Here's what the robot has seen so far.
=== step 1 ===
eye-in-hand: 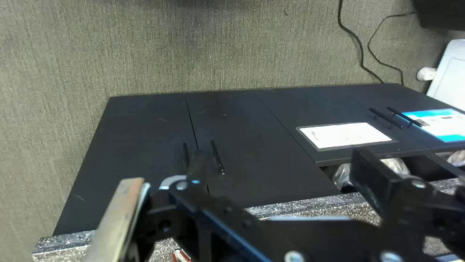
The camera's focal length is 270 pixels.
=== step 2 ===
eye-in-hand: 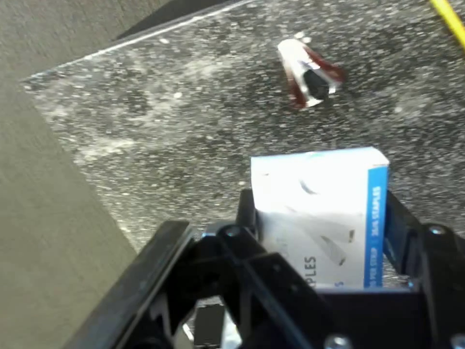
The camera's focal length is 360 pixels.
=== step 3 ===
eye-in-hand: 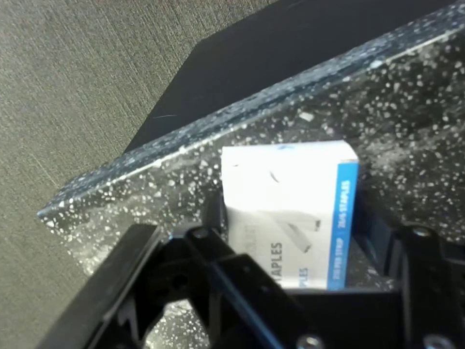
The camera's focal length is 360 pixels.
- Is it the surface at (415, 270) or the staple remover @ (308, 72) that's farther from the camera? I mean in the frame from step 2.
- the staple remover @ (308, 72)
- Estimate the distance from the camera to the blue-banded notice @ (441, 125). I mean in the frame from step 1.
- It's about 100 cm away.
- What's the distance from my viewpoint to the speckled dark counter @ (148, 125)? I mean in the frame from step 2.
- Close to 35 cm.
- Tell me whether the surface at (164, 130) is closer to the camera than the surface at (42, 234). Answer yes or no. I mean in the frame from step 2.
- yes
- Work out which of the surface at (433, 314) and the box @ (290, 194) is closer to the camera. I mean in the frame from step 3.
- The surface at (433, 314) is in front.
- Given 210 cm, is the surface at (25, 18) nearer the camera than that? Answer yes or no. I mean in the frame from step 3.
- yes
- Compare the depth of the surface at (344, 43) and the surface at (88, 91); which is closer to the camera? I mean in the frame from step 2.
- The surface at (344, 43) is closest.
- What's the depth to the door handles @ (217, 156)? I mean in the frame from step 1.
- I'd estimate 73 cm.
